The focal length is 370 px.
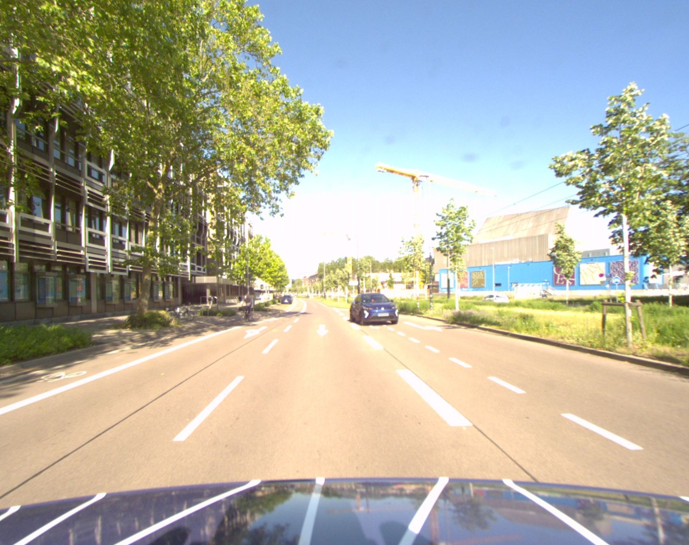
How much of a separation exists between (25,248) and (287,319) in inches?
568

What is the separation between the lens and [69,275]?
20.5m

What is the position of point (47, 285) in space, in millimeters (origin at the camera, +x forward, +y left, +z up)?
(18885, 16272, -714)

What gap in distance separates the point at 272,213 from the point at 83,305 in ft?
44.1

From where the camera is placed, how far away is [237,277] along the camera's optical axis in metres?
39.2

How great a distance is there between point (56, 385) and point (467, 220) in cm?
1750

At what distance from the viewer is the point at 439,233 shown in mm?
20513

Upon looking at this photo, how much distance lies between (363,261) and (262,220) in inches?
1029

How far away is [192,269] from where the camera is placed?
45.2m

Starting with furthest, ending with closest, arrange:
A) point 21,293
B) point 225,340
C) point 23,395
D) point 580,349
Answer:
point 21,293, point 225,340, point 580,349, point 23,395

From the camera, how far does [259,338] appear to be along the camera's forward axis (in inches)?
548

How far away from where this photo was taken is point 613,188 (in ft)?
31.4

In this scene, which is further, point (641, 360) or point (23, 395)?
point (641, 360)

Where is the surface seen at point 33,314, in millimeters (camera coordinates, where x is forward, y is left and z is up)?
(17663, 16071, -2160)

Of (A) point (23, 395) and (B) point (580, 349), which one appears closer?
(A) point (23, 395)

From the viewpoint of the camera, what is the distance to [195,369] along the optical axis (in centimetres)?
824

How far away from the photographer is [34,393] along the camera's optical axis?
6381mm

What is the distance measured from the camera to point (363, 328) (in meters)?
17.0

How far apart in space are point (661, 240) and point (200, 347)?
22.6 m

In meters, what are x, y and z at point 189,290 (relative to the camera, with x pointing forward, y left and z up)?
(48.65, 21.41, -2.46)

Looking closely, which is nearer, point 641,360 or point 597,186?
point 641,360

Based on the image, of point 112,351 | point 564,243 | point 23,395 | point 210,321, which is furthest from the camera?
point 564,243

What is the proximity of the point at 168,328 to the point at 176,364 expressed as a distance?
33.7 feet
